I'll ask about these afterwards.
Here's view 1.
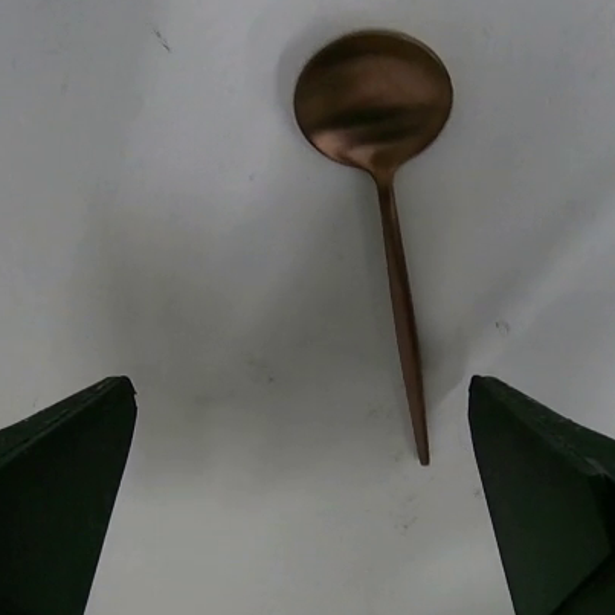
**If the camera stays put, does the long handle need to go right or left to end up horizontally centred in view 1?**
left

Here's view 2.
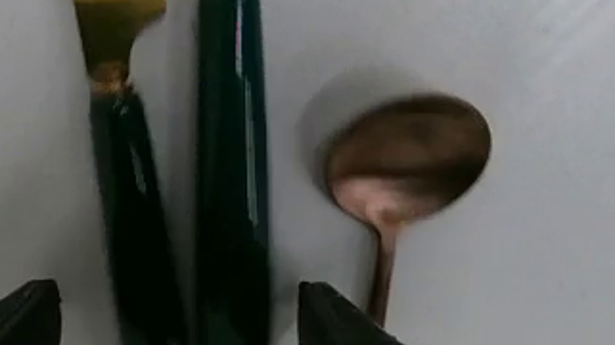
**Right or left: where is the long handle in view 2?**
left

